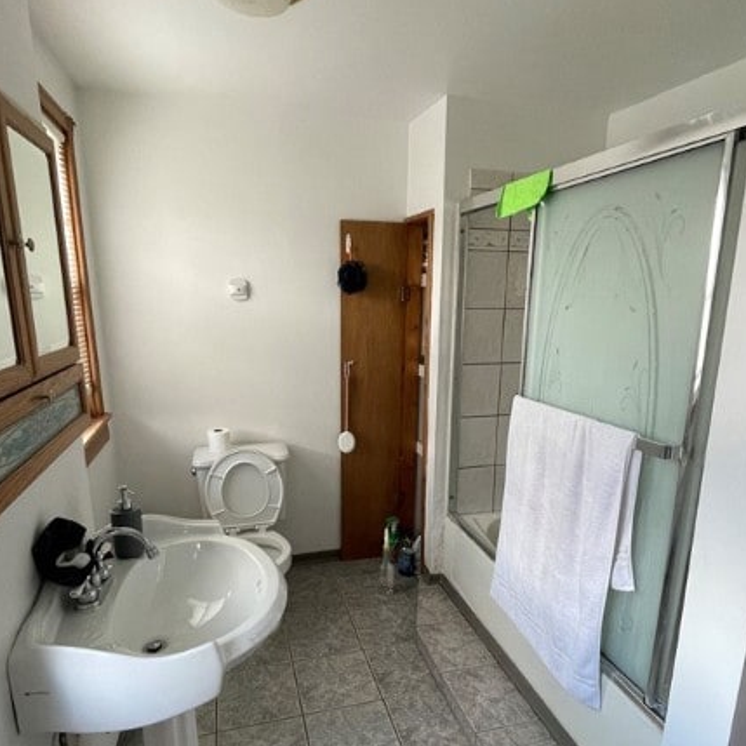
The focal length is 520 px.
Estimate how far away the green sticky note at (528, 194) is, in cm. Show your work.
Edge pixels: (497, 204), (551, 185)
Real span ≈ 20.0 cm
Span in the image = √((551 - 497)² + (204 - 185)²) = 57 px
Depth = focal length · real span / span in the image = 520 · 20.0 / 57 = 182.5 cm
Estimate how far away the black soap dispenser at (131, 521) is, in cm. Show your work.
Edge pixels: (126, 487), (126, 560)
Real span ≈ 21.1 cm
Span in the image = 560 - 487 = 73 px
Depth = focal length · real span / span in the image = 520 · 21.1 / 73 = 150.3 cm
